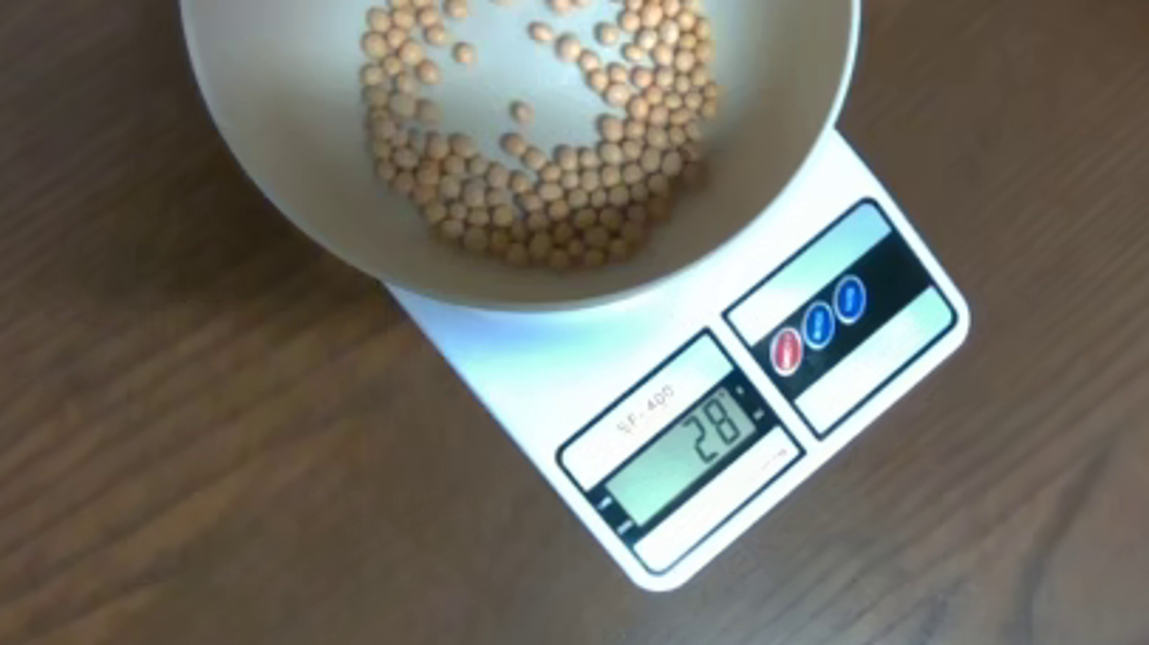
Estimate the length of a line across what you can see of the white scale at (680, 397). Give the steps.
Actual size ≈ 15.1 cm
Edges: (524, 448), (864, 166)
Size in the image = √((864 − 524)² + (448 − 166)²) = 442 px
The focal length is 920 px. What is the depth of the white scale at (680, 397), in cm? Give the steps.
Depth = focal length × actual size ÷ size in the image = 920 × 15.1 ÷ 442 = 31.4 cm
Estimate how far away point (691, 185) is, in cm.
28.7
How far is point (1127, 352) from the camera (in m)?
0.345
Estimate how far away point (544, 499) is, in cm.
32.2
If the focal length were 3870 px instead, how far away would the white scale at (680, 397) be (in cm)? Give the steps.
Depth = focal length × actual size ÷ size in the image = 3870 × 15.1 ÷ 442 = 132.2 cm
